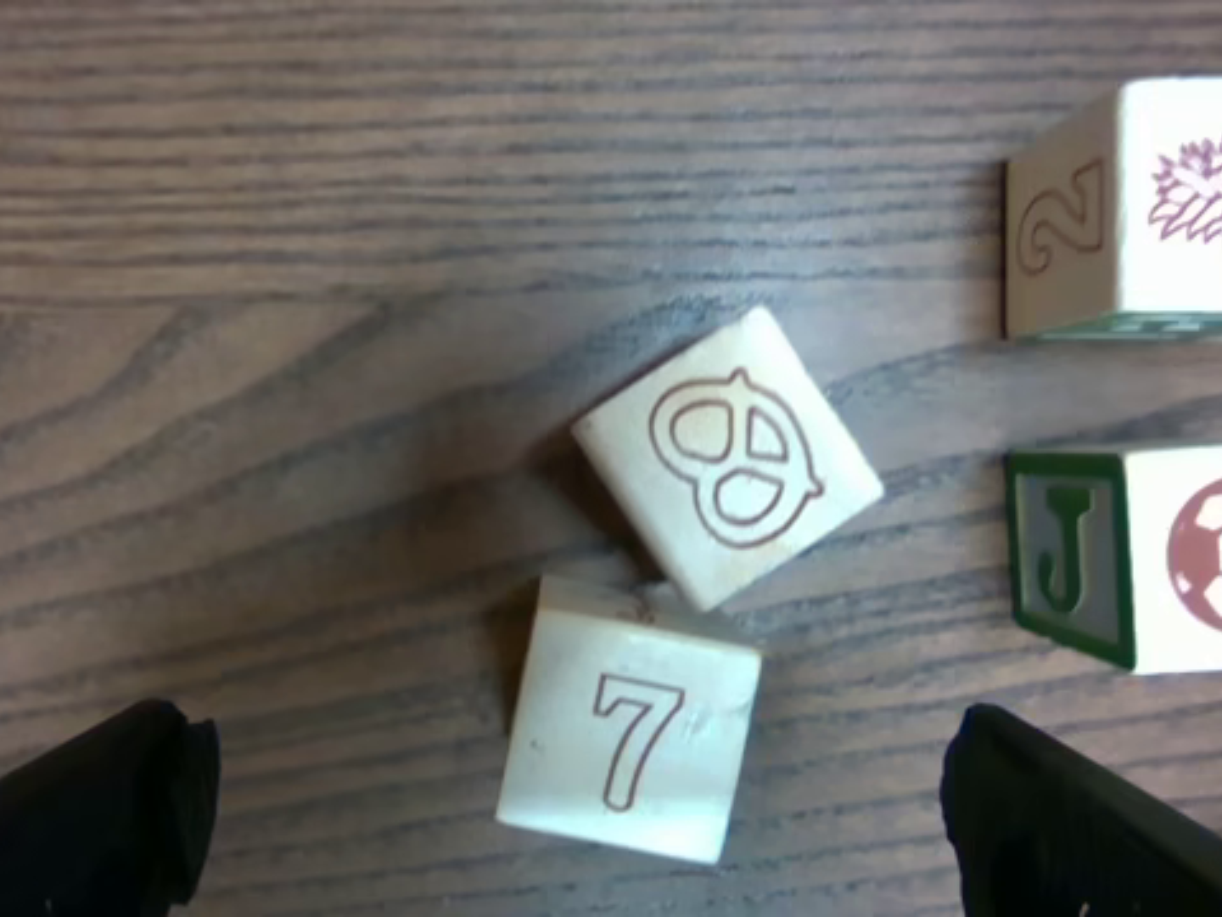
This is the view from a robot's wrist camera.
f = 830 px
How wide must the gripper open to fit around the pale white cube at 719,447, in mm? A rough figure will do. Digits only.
29

